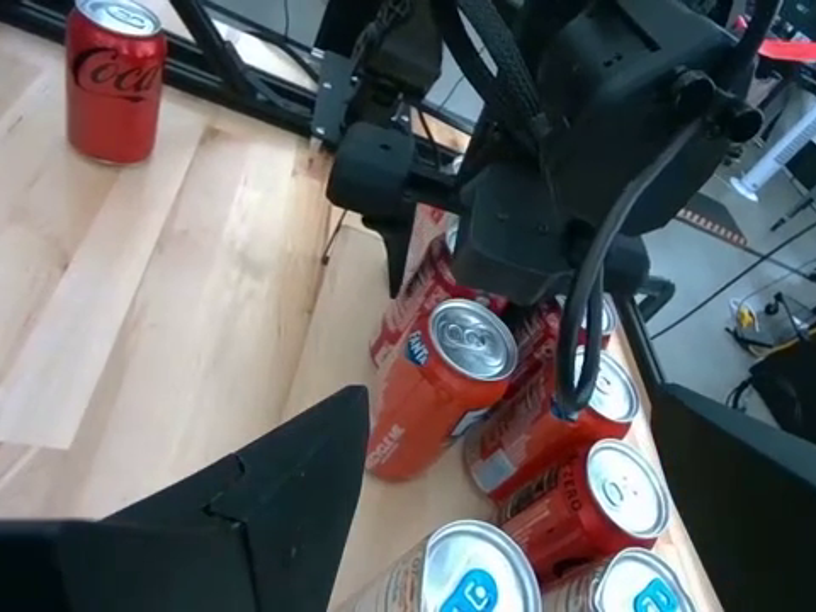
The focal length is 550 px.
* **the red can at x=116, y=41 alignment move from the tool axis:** 266 mm to the left, 100 mm up
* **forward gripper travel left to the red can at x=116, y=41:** 344 mm
